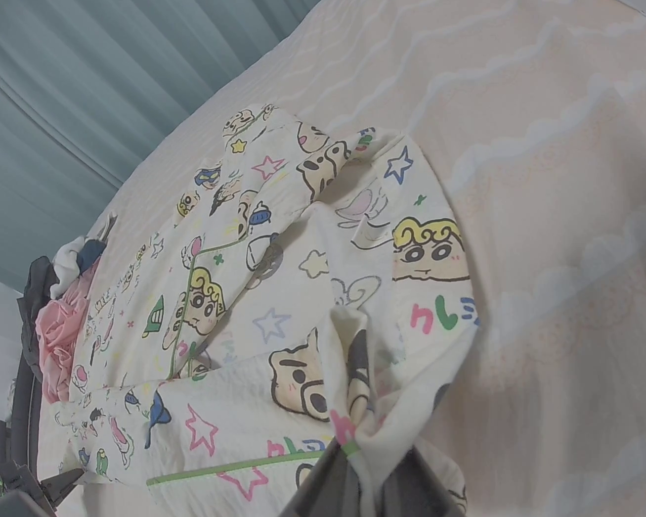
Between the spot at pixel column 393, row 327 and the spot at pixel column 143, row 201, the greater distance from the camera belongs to the spot at pixel column 143, row 201.
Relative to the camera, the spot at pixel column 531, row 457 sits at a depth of 6 cm.
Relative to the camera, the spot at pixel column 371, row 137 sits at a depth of 17 cm.
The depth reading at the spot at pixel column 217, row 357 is 17 cm.
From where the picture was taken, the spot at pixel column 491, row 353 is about 8 cm away.
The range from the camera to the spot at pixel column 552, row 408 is 6 cm.
